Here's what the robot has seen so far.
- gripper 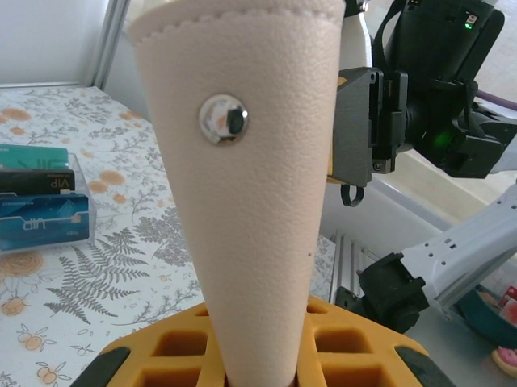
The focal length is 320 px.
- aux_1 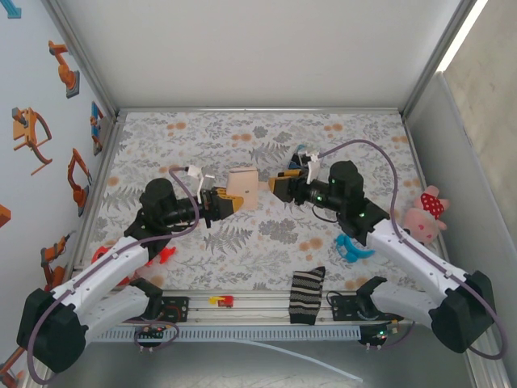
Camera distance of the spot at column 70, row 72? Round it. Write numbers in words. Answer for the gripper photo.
thirty inches

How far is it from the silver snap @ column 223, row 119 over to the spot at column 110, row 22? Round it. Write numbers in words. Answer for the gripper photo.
thirty-five inches

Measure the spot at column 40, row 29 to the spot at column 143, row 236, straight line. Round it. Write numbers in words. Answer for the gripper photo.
twenty inches

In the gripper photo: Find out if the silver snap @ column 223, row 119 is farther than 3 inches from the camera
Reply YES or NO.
NO

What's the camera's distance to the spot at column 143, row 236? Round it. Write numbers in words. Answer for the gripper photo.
eighteen inches

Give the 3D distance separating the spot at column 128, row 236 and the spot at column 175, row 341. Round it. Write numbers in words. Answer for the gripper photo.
sixteen inches

